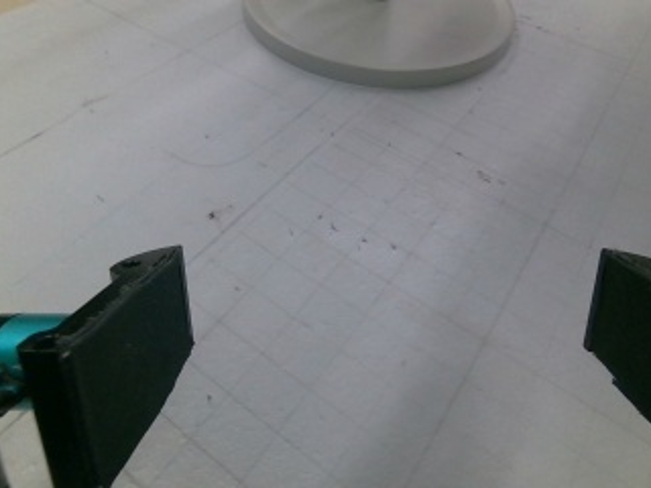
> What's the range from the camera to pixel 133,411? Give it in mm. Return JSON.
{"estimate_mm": 73}
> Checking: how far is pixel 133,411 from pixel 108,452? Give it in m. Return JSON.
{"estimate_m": 0.007}
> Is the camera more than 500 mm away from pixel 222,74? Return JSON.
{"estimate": false}
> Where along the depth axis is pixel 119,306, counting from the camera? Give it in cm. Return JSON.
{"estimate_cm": 7.1}
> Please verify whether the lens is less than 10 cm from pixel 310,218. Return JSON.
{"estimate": false}
